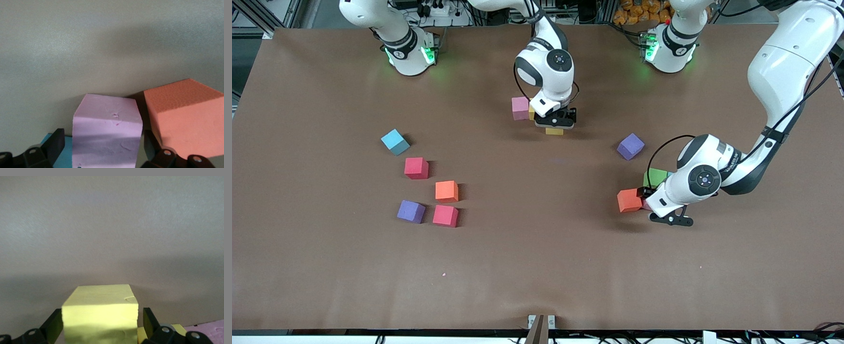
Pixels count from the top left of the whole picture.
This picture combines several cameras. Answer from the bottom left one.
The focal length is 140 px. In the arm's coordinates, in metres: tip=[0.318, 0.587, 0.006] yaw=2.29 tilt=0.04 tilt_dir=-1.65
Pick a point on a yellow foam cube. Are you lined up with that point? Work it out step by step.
Yellow foam cube: at (100, 314)
Going straight down, the gripper lands at: (104, 309)
Error right in the image ~ 0.002 m
Error up in the image ~ 0.019 m (measured in the arm's xy plane; from this camera angle, the point appears below the landing spot)
Image right, in the arm's axes = (cos(yaw), sin(yaw)) = (cos(2.29), sin(2.29)) = (-0.659, 0.752)
Image up, in the arm's axes = (-sin(yaw), cos(yaw)) = (-0.752, -0.659)
Move = error right * image right + error up * image up = 0.002 * (-0.659, 0.752) + 0.019 * (-0.752, -0.659) = (-0.016, -0.011) m
New position = tip + move = (0.318, 0.587) + (-0.016, -0.011) = (0.302, 0.576) m
Length of the move = sqrt((-0.016)**2 + (-0.011)**2) = 0.019 m
Lined up (within 0.02 m)? 0.019 < 0.02, so yes
